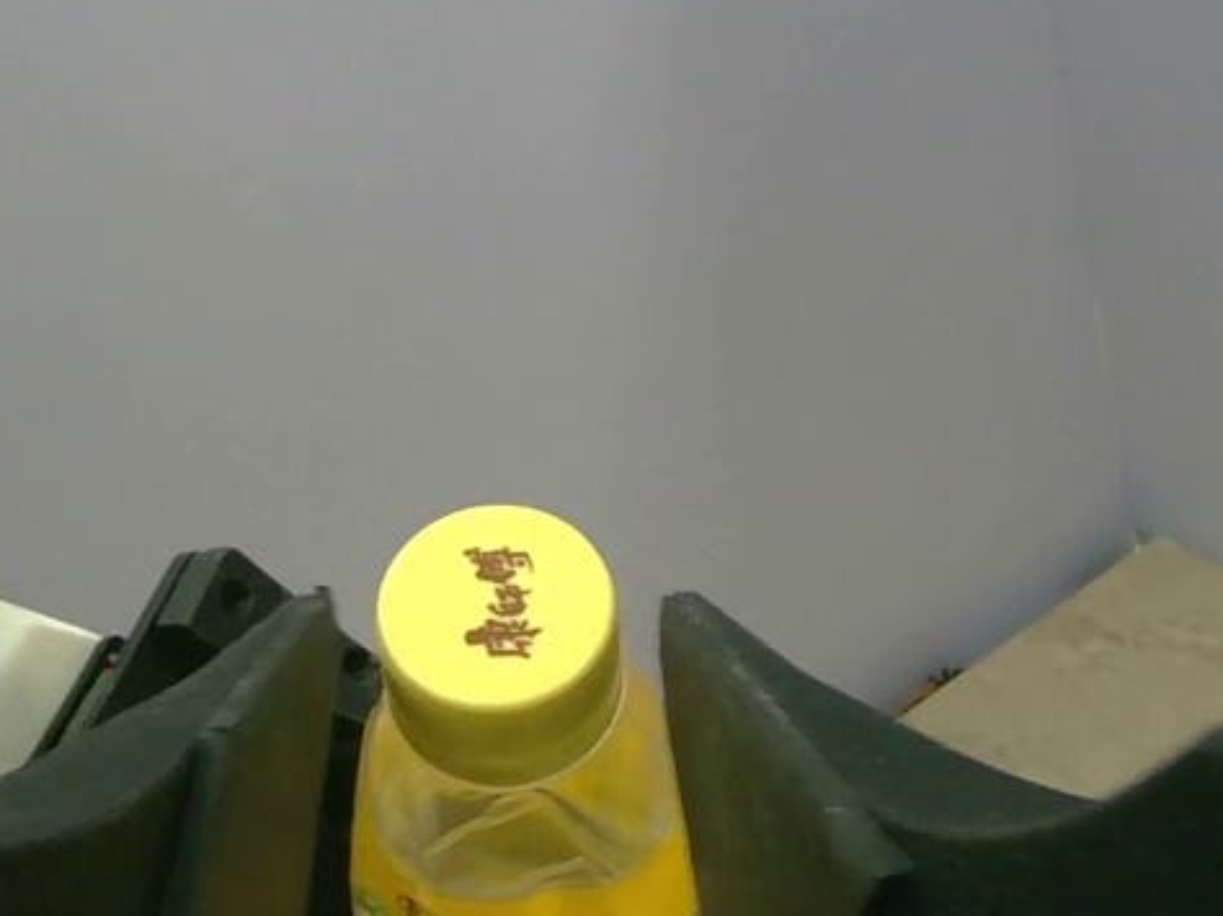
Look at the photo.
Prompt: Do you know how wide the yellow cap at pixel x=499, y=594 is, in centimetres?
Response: Looks like 3 cm.

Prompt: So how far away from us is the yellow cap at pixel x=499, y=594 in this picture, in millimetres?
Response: Its depth is about 137 mm.

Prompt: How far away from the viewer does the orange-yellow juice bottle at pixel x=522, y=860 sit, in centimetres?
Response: It's roughly 14 cm from the lens.

